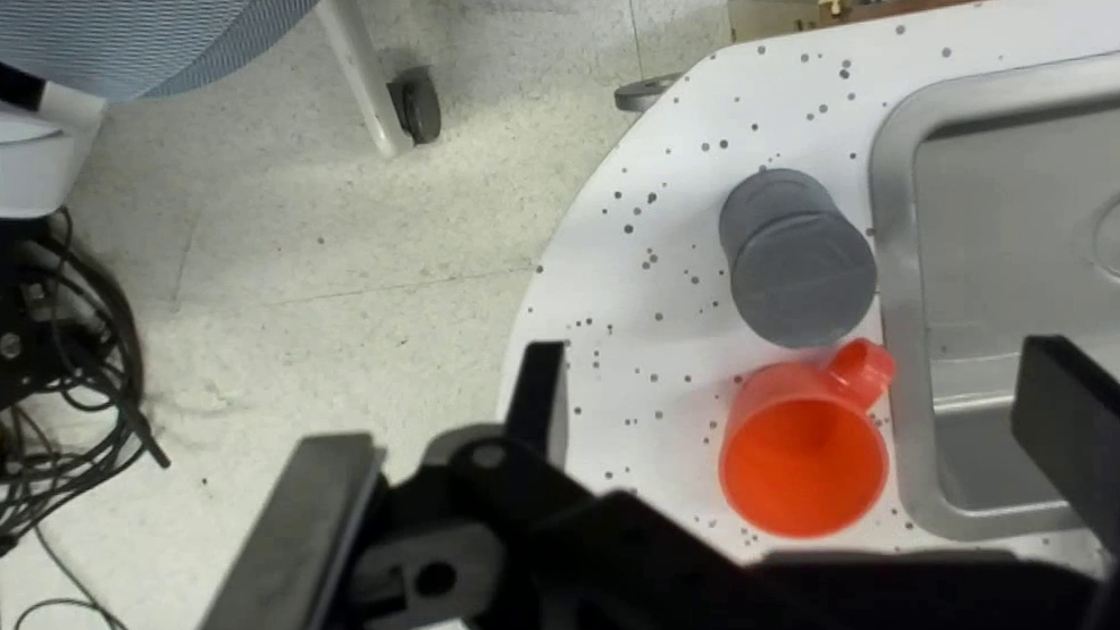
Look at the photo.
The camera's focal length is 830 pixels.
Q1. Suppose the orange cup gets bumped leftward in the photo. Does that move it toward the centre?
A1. Yes

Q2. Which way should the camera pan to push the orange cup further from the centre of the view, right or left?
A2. Left

